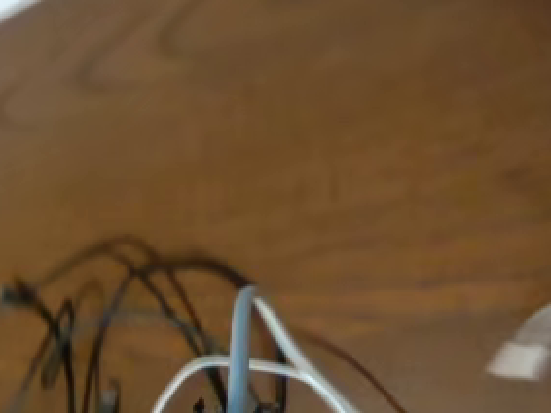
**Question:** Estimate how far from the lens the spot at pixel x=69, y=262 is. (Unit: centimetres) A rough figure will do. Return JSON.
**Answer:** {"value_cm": 50}

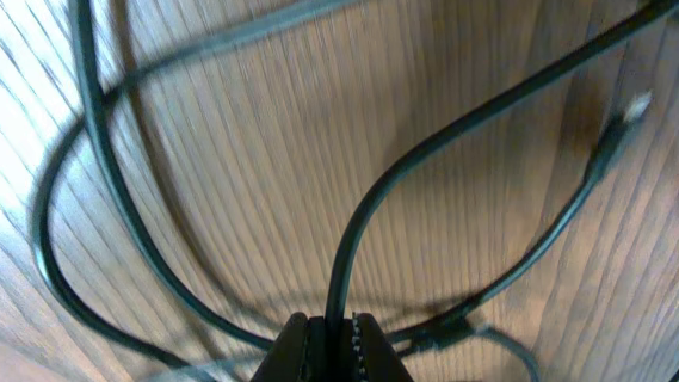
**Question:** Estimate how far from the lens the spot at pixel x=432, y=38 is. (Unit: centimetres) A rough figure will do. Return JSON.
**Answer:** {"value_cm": 11}

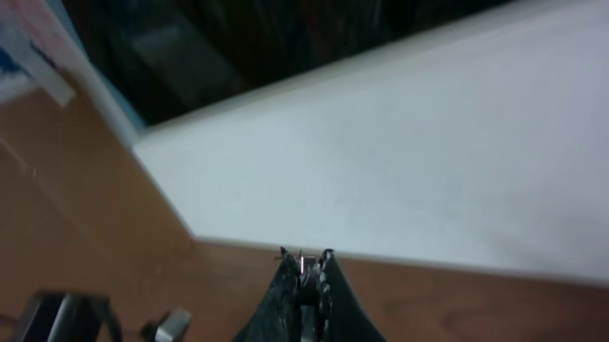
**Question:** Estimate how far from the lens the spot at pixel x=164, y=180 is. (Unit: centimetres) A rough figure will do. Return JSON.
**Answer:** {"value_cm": 93}

